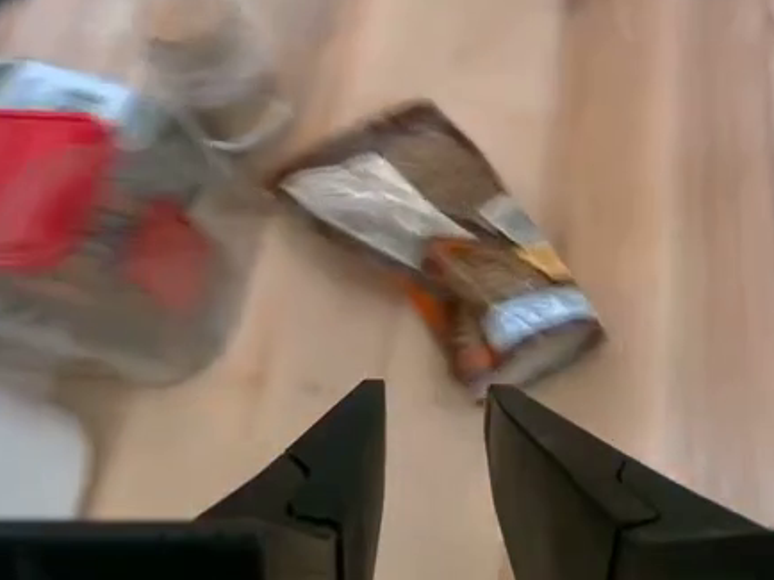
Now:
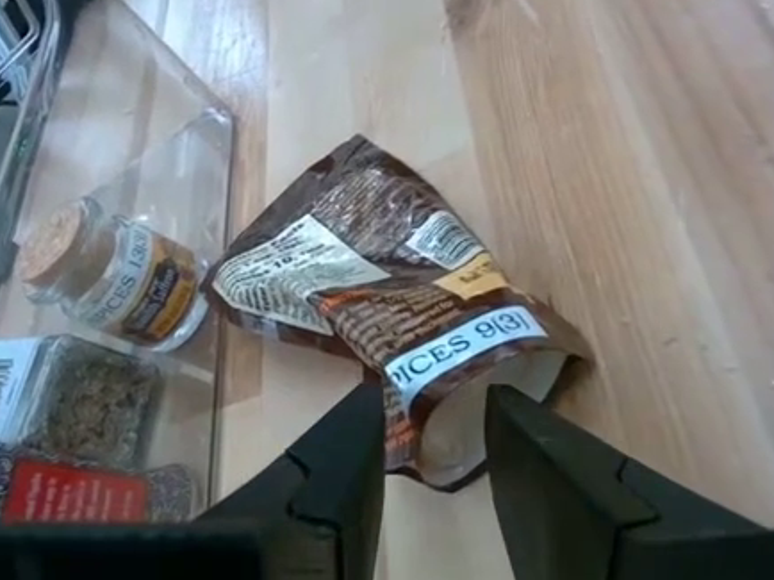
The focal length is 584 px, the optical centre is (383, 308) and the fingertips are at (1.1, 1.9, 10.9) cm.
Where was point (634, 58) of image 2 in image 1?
[683, 103]
